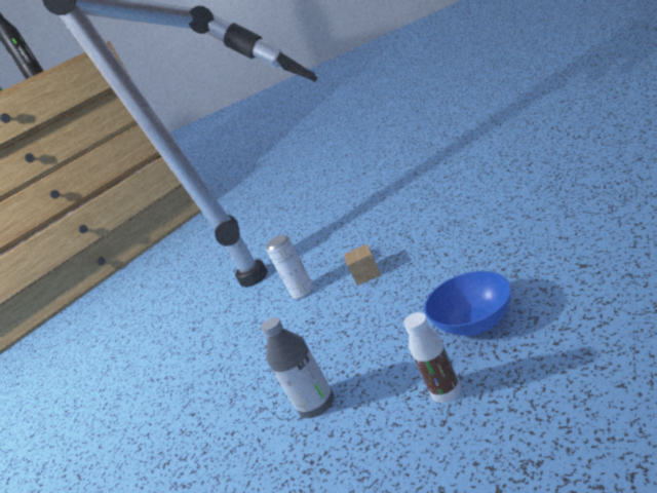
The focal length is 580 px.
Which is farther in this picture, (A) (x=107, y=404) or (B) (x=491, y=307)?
(A) (x=107, y=404)

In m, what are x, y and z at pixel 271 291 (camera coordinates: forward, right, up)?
(1.311, -0.129, -0.101)

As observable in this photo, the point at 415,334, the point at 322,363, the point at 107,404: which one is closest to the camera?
the point at 415,334

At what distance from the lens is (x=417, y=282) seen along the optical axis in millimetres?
1086

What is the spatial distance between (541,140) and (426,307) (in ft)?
2.265

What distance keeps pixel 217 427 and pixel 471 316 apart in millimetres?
457

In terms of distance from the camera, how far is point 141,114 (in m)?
1.200

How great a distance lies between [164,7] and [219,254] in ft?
2.237

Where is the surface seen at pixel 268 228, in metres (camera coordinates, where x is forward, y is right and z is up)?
(1.660, -0.172, 0.051)

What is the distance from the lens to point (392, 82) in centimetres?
256.3

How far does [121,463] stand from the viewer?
38.97 inches

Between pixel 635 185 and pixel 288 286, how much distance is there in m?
0.689

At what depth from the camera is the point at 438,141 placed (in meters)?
1.687

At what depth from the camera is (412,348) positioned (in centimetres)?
77.1

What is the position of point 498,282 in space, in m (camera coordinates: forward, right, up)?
(0.919, 0.269, -0.058)

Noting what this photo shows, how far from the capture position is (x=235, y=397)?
101.5cm

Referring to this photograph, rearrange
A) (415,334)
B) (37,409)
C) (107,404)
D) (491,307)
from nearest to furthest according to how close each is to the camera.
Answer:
(415,334) → (491,307) → (107,404) → (37,409)

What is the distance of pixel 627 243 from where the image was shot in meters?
0.925

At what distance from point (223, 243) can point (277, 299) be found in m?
0.188

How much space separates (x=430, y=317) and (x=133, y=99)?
0.748 m

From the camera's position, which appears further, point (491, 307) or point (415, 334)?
point (491, 307)

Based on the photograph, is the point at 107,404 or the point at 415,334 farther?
the point at 107,404

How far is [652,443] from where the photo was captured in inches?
24.48
